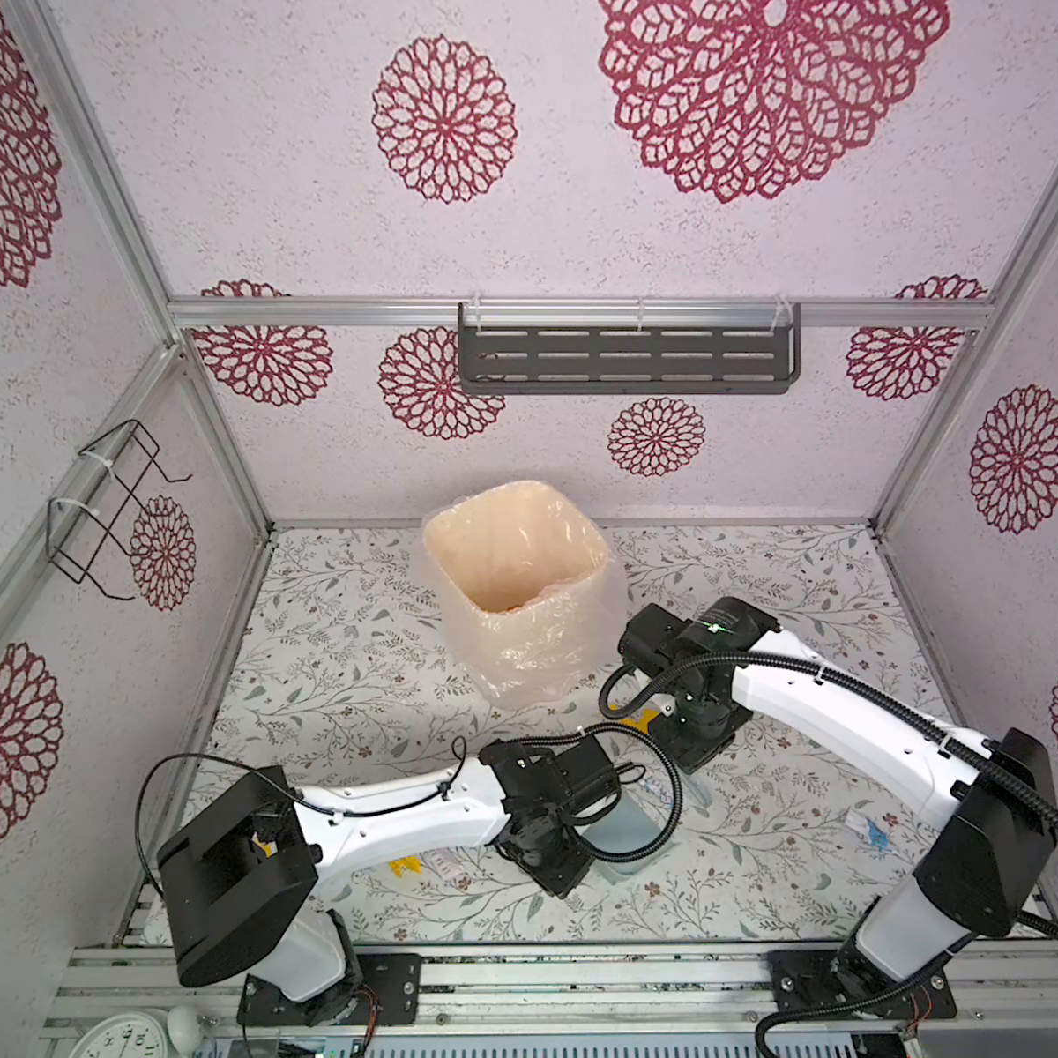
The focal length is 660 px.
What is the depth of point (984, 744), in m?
0.461
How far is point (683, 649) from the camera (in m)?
0.575
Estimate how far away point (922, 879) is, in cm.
48.8
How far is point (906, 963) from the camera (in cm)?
61.3
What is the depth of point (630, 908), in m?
0.818
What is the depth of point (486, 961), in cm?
78.7
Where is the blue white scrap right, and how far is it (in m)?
(862, 824), 0.869 m
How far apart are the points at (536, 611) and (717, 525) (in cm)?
58.2
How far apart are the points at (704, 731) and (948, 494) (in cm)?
73.6
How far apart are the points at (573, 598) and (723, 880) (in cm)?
41.4
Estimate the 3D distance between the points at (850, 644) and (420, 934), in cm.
77.8
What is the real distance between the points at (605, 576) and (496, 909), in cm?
43.8
